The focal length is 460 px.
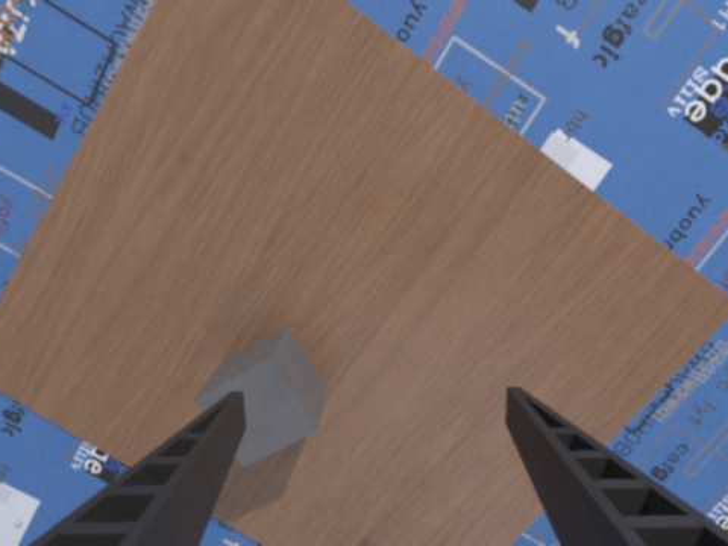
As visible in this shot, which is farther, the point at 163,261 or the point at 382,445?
the point at 382,445

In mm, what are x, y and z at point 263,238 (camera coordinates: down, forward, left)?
(-17, 219, 49)

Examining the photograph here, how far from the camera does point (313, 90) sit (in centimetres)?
20.3

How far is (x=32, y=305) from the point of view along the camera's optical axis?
0.230 meters

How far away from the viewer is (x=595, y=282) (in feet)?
0.725

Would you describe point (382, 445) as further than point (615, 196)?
Yes

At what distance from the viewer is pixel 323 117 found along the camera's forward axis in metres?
0.206

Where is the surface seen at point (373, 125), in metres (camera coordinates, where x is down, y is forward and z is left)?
(-0.067, 0.206, -0.004)

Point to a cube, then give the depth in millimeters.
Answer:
(270, 393), 195 millimeters

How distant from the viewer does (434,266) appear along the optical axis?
221mm

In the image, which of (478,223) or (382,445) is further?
(382,445)

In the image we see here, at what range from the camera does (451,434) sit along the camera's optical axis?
24.2cm

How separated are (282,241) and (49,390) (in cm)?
15.1

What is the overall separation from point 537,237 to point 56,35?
0.236m

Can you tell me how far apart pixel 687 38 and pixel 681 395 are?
171mm

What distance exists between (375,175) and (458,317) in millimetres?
81

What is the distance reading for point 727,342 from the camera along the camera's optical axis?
22.8cm

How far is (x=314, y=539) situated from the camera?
10.23 inches
